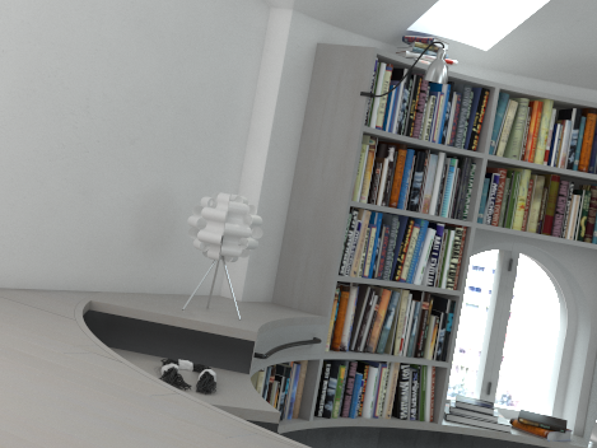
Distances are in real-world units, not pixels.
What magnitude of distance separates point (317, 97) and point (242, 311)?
125 centimetres

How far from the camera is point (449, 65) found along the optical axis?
6.13 meters

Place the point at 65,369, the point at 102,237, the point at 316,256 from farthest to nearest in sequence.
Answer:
the point at 316,256 → the point at 102,237 → the point at 65,369

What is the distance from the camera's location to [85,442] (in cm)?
236

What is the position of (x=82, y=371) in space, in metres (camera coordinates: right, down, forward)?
(-0.60, 0.41, 3.10)

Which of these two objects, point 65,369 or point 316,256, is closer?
point 65,369

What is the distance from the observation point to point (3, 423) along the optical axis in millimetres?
2377

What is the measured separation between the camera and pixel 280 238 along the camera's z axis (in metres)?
5.85

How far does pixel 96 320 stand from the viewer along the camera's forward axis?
460 centimetres

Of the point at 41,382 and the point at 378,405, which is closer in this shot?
the point at 41,382

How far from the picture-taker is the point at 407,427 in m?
6.23

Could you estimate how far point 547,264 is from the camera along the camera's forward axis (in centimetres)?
695

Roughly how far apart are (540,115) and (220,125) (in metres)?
1.96

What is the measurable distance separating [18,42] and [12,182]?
56 centimetres

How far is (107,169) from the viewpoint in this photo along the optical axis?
15.9 ft

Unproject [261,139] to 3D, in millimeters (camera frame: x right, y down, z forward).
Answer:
(-185, -424, 5645)

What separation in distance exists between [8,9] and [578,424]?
14.0ft

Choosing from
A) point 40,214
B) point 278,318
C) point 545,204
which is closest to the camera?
point 40,214

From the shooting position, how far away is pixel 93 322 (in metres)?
4.59

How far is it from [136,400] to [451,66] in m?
3.76

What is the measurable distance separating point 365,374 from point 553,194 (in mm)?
1496

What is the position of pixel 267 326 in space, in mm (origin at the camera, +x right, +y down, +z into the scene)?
(-138, 448, 5021)
